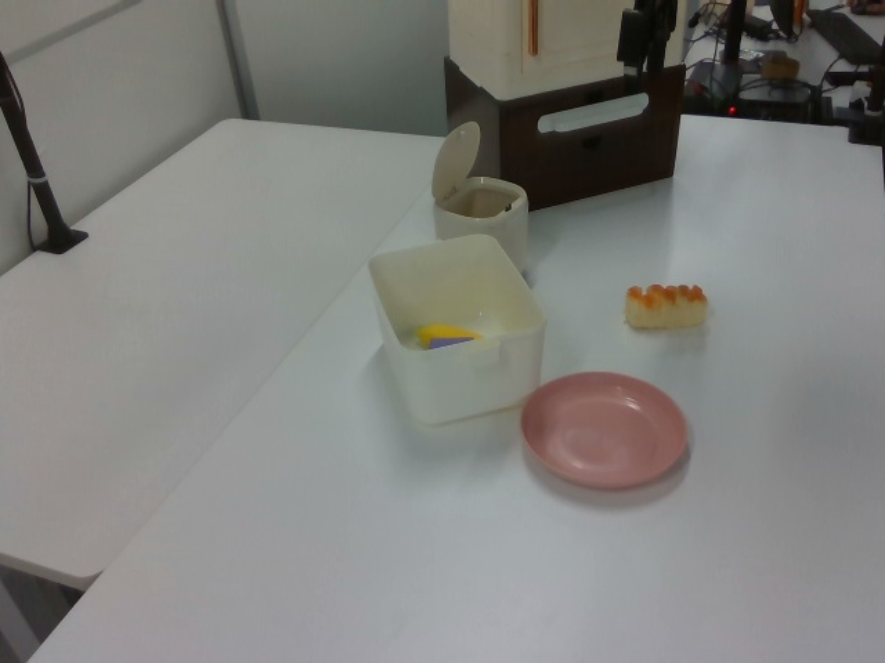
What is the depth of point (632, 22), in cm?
99.7
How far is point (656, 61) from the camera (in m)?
1.121
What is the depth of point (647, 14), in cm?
101.2
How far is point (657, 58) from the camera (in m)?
1.118
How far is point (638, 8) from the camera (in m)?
1.016
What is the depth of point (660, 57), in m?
1.115
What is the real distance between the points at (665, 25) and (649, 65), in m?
0.068
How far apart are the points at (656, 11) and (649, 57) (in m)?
0.097
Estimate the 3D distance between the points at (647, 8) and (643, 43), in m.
0.040
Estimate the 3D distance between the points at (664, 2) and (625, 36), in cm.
9.3
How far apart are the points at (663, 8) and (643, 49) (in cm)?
6.4
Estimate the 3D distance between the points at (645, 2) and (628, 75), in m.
0.086
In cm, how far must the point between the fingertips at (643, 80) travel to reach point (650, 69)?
4.3
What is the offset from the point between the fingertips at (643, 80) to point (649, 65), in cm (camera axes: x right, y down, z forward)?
1.4, -2.9, 2.9
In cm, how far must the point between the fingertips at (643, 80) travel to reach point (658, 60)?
4.5
